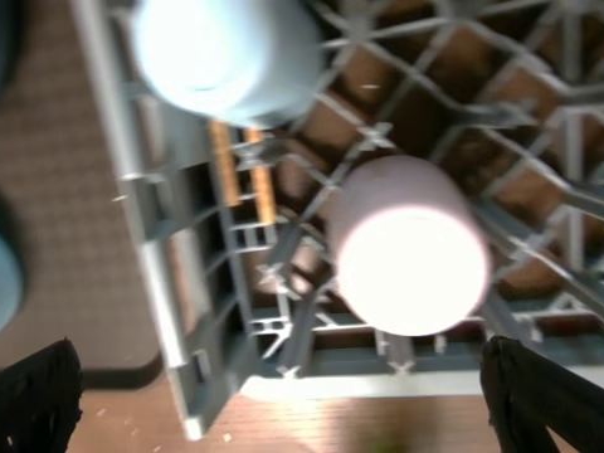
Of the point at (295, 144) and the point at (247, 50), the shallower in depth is the point at (247, 50).
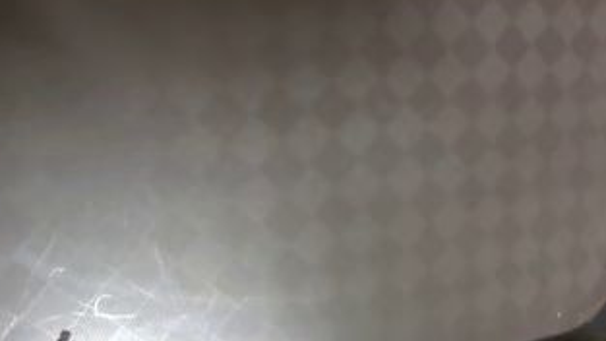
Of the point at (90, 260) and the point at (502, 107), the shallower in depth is the point at (90, 260).
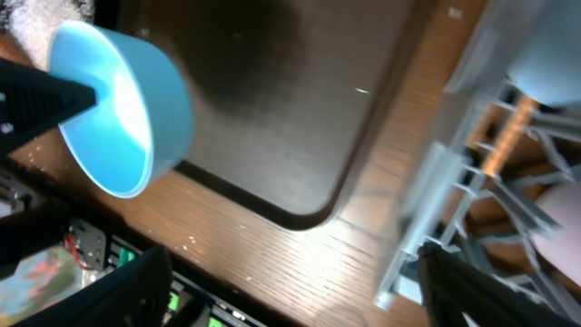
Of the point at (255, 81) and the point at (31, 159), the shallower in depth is the point at (255, 81).
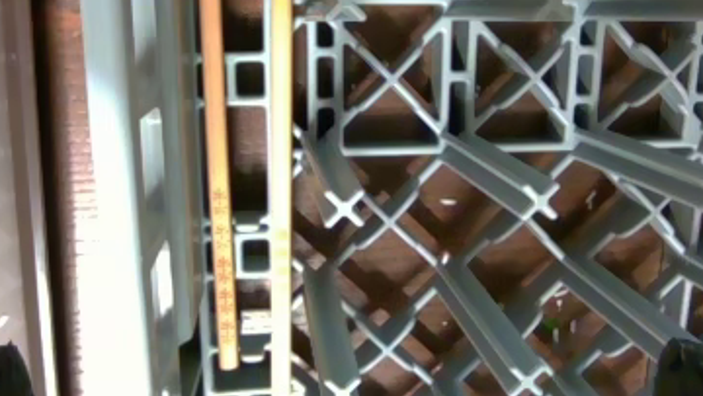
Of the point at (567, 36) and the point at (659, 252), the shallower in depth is the point at (567, 36).
